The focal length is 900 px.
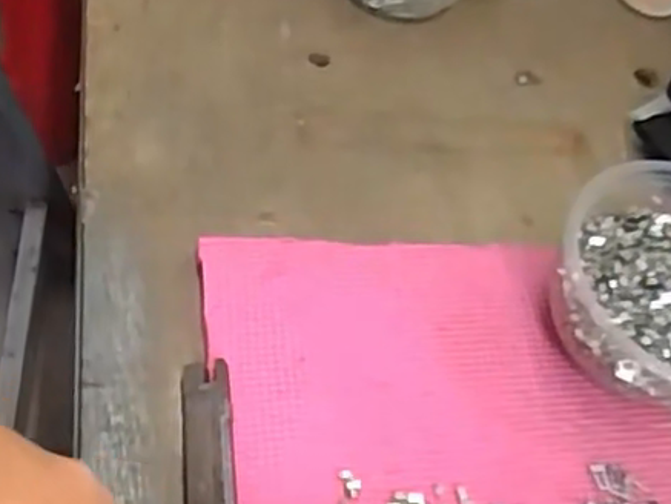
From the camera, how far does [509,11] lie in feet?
1.958

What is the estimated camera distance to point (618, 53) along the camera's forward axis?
1.997 ft

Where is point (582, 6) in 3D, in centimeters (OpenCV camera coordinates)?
(15.4, -16.0, 62.4)

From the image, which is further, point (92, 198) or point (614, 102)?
point (614, 102)

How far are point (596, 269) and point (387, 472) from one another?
0.139 meters

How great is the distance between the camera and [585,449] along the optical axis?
1.452ft

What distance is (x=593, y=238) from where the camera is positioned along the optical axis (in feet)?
1.514

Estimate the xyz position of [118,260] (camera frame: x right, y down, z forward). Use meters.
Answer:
(-0.110, 0.004, 0.442)

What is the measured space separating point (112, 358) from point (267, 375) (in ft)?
0.237

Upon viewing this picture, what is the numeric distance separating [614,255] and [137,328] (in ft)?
0.751

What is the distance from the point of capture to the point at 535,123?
556 millimetres

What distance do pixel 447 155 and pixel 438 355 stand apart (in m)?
0.132

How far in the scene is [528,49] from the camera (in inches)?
23.04

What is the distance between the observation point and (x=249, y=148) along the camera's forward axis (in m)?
0.496

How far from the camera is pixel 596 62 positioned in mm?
596

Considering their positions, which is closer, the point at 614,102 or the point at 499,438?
the point at 499,438

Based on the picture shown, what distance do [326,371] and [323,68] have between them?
20.0 centimetres

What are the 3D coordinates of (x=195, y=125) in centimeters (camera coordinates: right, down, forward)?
(-8.0, -7.0, 49.3)

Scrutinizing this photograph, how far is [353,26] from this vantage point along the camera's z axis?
22.27 inches

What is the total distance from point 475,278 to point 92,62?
0.794 feet
